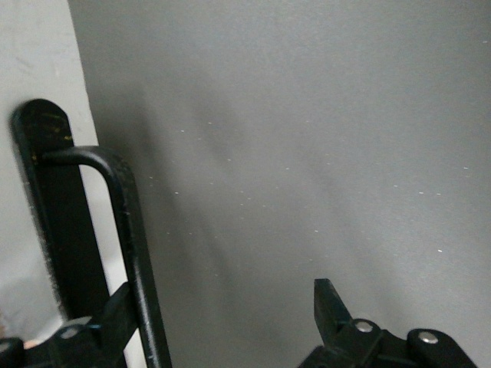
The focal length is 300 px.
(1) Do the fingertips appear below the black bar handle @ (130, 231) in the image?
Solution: Yes.
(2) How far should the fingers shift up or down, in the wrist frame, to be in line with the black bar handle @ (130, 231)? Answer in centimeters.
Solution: About 4.6 centimetres up.
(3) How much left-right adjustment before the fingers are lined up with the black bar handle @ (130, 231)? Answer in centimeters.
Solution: Something like 4.0 centimetres to the left.
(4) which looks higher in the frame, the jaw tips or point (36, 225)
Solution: Point (36, 225) is higher in the frame.
